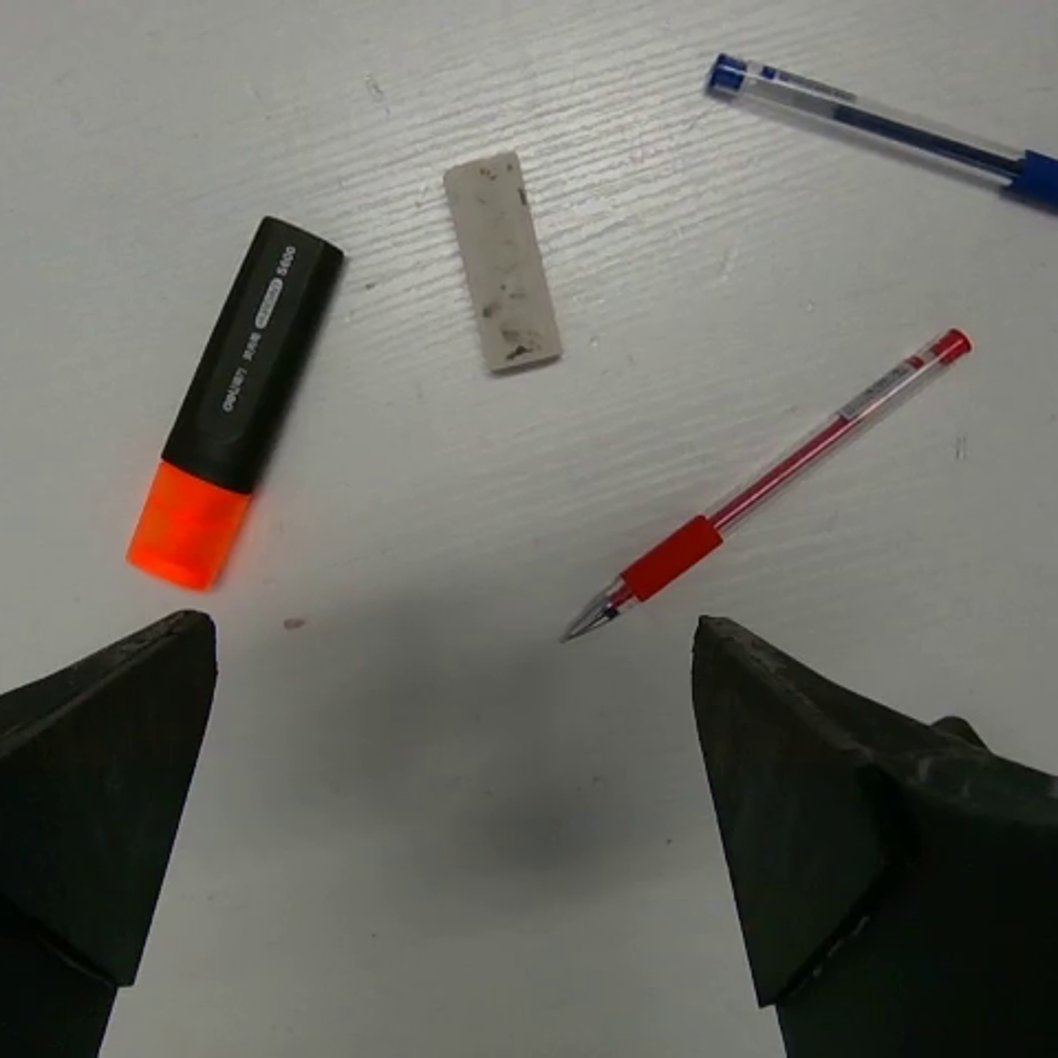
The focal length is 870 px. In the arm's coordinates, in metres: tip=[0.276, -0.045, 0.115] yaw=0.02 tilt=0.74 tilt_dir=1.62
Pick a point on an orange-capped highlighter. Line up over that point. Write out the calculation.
Orange-capped highlighter: pixel (223, 435)
Going straight down, the gripper lands at: (474, 543)
Offset right in the picture ≈ -0.068 m
Offset up in the picture ≈ 0.031 m
Picture right, in the arm's axes = (cos(yaw), sin(yaw)) = (cos(0.02), sin(0.02)) = (1.000, 0.020)
Picture up, in the arm's axes = (-sin(yaw), cos(yaw)) = (-0.020, 1.000)
Move = offset right × picture right + offset up × picture up = -0.068 × (1.000, 0.020) + 0.031 × (-0.020, 1.000) = (-0.069, 0.030) m
New position = tip + move = (0.276, -0.045) + (-0.069, 0.030) = (0.207, -0.015) m
Distance to move = √((-0.069)² + 0.030²) = 0.075 m
Lined up before moving (within 0.02 m)? 0.075 ≥ 0.02, so no
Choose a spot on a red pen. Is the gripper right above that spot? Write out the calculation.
Red pen: pixel (699, 538)
Going straight down, the gripper lands at: (474, 543)
Offset right in the picture ≈ 0.065 m
Offset up in the picture ≈ 0.003 m
Picture right, in the arm's axes = (cos(yaw), sin(yaw)) = (cos(0.02), sin(0.02)) = (1.000, 0.020)
Picture up, in the arm's axes = (-sin(yaw), cos(yaw)) = (-0.020, 1.000)
Move = offset right × picture right + offset up × picture up = 0.065 × (1.000, 0.020) + 0.003 × (-0.020, 1.000) = (0.065, 0.004) m
New position = tip + move = (0.276, -0.045) + (0.065, 0.004) = (0.341, -0.041) m
Distance to move = √(0.065² + 0.004²) = 0.065 m
Lined up (within 0.02 m)? 0.065 ≥ 0.02, so no
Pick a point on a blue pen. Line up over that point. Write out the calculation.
Blue pen: pixel (1037, 177)
Going straight down, the gripper lands at: (474, 543)
Offset right in the picture ≈ 0.147 m
Offset up in the picture ≈ 0.099 m
Picture right, in the arm's axes = (cos(yaw), sin(yaw)) = (cos(0.02), sin(0.02)) = (1.000, 0.020)
Picture up, in the arm's axes = (-sin(yaw), cos(yaw)) = (-0.020, 1.000)
Move = offset right × picture right + offset up × picture up = 0.147 × (1.000, 0.020) + 0.099 × (-0.020, 1.000) = (0.145, 0.102) m
New position = tip + move = (0.276, -0.045) + (0.145, 0.102) = (0.421, 0.057) m
Distance to move = √(0.145² + 0.102²) = 0.177 m
Lined up before moving (within 0.02 m)? 0.177 ≥ 0.02, so no
